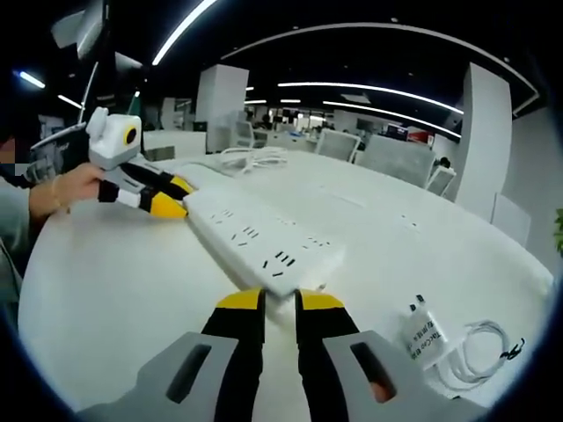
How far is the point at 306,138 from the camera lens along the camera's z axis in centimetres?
252.9

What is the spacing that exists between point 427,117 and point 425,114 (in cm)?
8.6

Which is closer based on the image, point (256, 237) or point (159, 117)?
point (256, 237)

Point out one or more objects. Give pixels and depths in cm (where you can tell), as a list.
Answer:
- white charger [420,330]
- power strip [254,236]: 17.0 cm

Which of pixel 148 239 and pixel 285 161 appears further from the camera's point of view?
pixel 285 161

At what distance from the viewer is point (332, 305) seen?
3.30 inches

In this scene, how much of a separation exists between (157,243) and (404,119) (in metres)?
5.60

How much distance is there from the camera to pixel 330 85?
397.2 cm

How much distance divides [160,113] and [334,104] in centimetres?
507.4

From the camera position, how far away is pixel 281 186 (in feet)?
1.29

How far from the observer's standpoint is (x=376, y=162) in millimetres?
986

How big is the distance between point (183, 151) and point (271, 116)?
12.381ft

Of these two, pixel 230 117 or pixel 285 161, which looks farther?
pixel 230 117

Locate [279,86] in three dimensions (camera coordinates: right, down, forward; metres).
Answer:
(-0.023, -3.533, 4.438)

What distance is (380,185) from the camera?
1.797ft

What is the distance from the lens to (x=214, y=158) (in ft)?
1.94

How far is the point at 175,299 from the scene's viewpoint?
119 mm

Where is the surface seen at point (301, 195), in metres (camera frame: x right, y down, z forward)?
(0.041, -0.030, 0.359)
